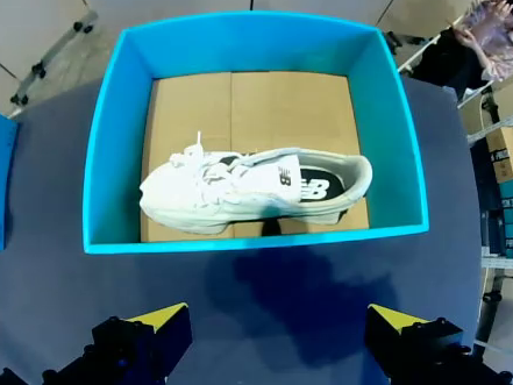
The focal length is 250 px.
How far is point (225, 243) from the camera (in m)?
0.209
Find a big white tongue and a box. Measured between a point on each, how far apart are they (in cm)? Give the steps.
Big white tongue: at (277, 177), depth ≈ 25.6 cm
Box: at (241, 41), depth ≈ 29.0 cm
Gap across the image ≈ 22.6 cm
Depth gap = 29.0 - 25.6 = 3.4 cm
Distance = sqrt(gap across the image^2 + depth gap^2) = sqrt(22.6^2 + 3.4^2) = 22.9 cm
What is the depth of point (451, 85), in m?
0.845
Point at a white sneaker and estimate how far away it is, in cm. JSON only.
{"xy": [199, 192], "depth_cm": 26.0}
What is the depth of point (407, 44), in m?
1.341
